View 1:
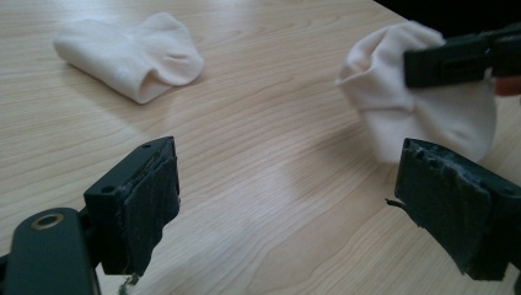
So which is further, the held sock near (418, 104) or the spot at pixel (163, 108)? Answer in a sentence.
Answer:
The spot at pixel (163, 108) is further away.
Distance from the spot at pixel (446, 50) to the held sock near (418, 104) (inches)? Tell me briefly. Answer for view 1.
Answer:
Close to 1.3 inches.
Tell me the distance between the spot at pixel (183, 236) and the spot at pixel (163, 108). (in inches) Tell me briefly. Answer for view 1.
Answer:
Roughly 3.9 inches.
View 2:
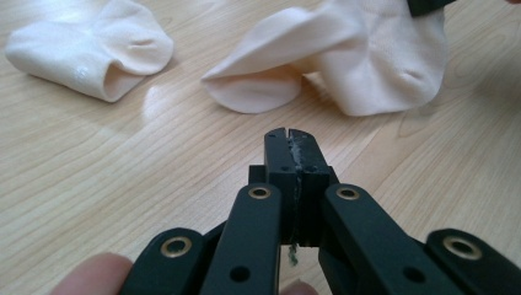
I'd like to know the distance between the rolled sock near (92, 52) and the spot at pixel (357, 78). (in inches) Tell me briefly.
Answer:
6.6 inches or so.
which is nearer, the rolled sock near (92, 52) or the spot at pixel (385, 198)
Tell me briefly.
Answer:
The spot at pixel (385, 198).
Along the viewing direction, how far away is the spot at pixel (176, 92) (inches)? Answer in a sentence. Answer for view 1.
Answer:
It's roughly 8.4 inches from the lens.
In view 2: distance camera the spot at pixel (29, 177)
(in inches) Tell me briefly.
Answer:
Somewhere near 5.6 inches.
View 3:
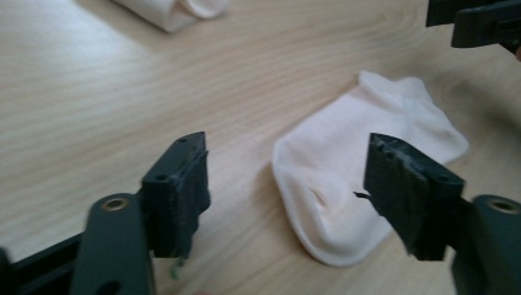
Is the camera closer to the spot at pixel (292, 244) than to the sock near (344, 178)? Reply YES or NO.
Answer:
YES
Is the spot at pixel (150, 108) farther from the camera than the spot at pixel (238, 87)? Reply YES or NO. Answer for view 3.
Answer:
NO
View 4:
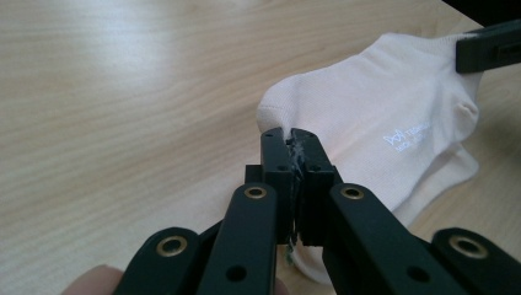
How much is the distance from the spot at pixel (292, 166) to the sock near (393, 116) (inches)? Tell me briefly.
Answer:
Roughly 3.0 inches.
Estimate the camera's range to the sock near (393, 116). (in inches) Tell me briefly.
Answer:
Depth: 5.3 inches.
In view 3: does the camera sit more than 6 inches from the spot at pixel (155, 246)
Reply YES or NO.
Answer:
NO
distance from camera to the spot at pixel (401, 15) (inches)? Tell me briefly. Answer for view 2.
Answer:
Looks like 6.2 inches.
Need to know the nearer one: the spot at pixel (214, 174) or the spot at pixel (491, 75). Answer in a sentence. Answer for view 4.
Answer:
The spot at pixel (214, 174) is nearer the lens.
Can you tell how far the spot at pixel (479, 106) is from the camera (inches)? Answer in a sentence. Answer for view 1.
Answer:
It's 6.4 inches away.
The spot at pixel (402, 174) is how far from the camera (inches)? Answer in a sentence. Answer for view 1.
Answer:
It's roughly 3.6 inches from the lens.
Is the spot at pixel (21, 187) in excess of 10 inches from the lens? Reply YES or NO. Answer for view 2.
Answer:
NO
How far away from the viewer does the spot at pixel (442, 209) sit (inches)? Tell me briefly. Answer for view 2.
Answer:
Roughly 5.6 inches from the viewpoint.
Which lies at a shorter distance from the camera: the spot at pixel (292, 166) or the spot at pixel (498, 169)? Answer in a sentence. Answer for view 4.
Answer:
The spot at pixel (292, 166) is closest.
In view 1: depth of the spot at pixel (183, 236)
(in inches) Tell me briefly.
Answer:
Estimated at 5.5 inches.
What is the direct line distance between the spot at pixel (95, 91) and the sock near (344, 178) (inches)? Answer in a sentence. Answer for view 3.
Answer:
The distance is about 5.6 inches.
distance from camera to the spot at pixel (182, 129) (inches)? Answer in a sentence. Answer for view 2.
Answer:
The spot at pixel (182, 129) sits about 6.6 inches away.
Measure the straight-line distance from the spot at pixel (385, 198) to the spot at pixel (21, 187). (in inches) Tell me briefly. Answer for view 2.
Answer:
Looks like 7.6 inches.
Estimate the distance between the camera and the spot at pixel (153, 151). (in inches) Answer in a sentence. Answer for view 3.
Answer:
The camera is 5.0 inches from the spot at pixel (153, 151).
